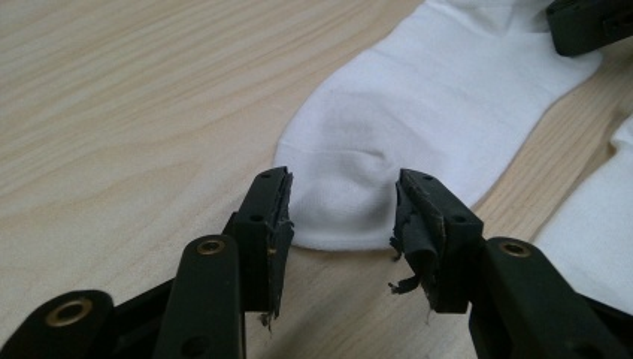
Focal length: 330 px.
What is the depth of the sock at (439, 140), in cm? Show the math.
True size ~ 8.4 cm
Edges: (368, 50), (482, 194)
Size in pixels = sqrt((482 - 368)**2 + (194 - 50)**2) = 184 px
Distance = focal length * true size / size in pixels = 330 * 8.4 / 184 = 15.1 cm
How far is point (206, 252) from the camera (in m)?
0.064
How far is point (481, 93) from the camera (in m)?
0.150
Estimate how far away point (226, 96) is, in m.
0.139
